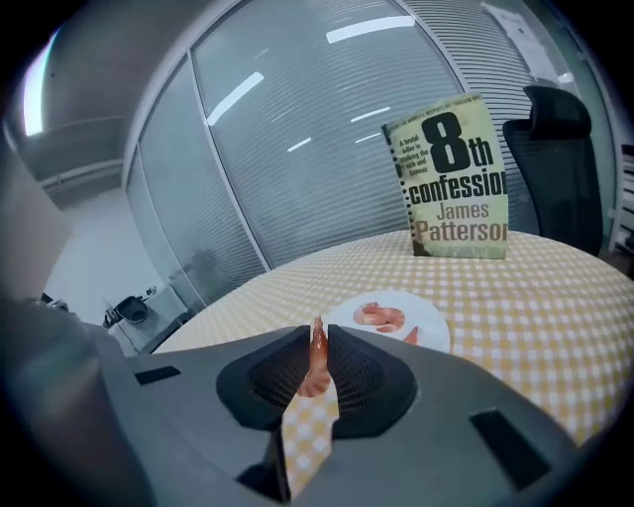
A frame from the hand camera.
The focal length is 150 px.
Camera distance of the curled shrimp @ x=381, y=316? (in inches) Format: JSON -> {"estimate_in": 6.8}
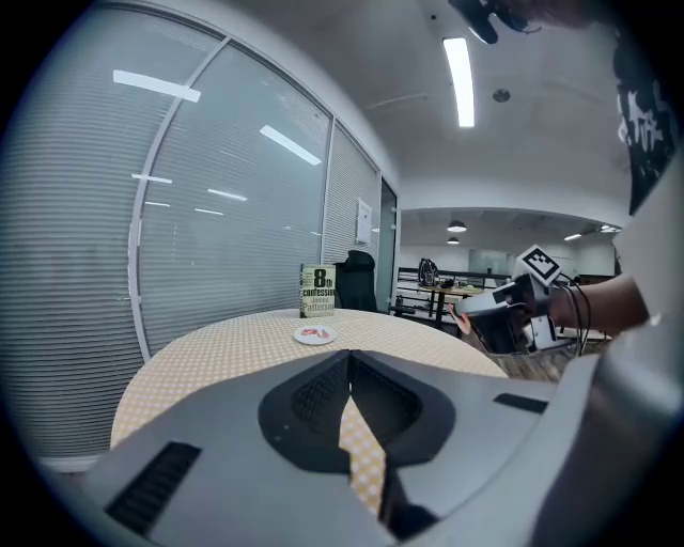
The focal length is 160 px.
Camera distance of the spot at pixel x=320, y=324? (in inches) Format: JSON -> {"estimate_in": 26.6}
